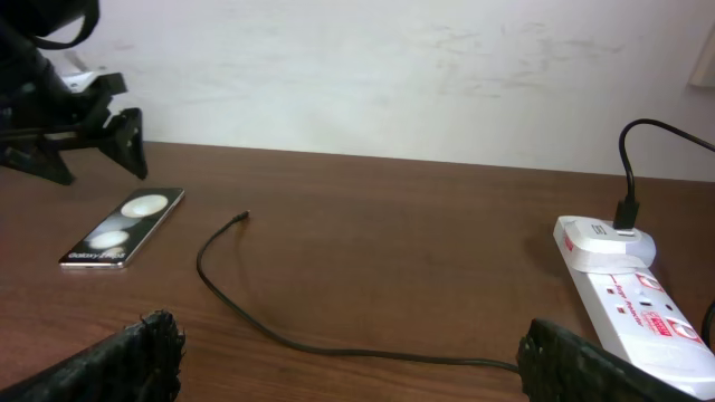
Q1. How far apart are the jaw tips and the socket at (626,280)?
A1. 33.0 cm.

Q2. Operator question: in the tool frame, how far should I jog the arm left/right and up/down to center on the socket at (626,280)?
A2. Right 23.9 cm, down 12.6 cm.

